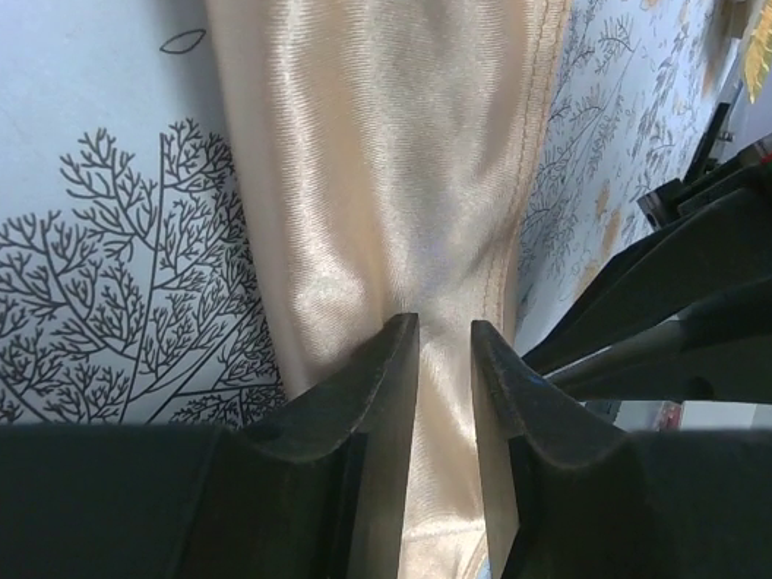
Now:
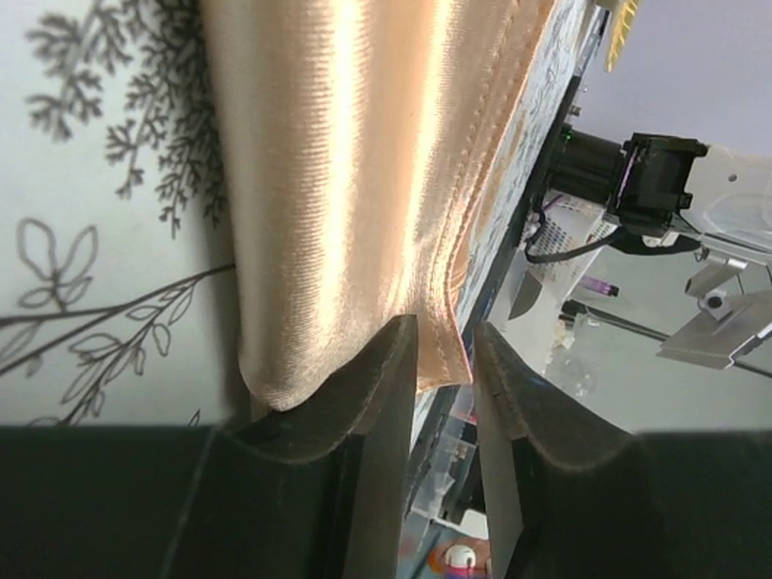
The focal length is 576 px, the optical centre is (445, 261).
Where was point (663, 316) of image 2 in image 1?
out of view
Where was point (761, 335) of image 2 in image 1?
out of view
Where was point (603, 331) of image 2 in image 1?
out of view
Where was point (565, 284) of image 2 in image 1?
hidden
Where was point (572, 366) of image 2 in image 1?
out of view
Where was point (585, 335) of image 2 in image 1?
out of view
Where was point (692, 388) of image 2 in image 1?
out of view
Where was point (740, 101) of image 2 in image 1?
out of view
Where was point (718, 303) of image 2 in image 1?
out of view
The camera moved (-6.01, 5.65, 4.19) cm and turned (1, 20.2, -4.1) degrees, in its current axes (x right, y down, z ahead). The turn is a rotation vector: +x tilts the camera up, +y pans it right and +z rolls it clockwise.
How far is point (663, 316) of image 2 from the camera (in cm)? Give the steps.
In image 1: out of view, so can't triangulate
Depth by eye ≈ 317.9 cm
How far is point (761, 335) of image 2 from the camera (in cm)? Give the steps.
In image 1: out of view, so can't triangulate
Depth by eye ≈ 87.4 cm
